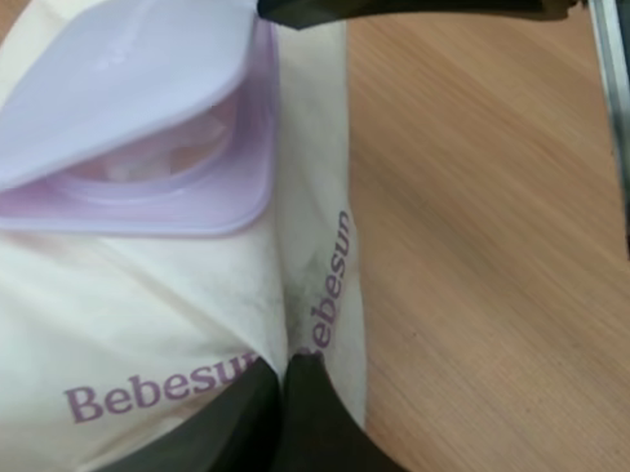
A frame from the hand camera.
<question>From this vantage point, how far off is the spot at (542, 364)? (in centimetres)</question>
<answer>19.9 cm</answer>
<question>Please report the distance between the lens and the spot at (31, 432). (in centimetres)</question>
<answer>14.9 cm</answer>
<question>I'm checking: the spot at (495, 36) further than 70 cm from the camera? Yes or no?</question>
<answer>no</answer>
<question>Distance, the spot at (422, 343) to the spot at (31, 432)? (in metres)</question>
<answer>0.135 m</answer>
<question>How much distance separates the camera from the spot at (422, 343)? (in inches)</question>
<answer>7.7 in</answer>
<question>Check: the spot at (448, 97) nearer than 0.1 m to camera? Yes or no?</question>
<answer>no</answer>
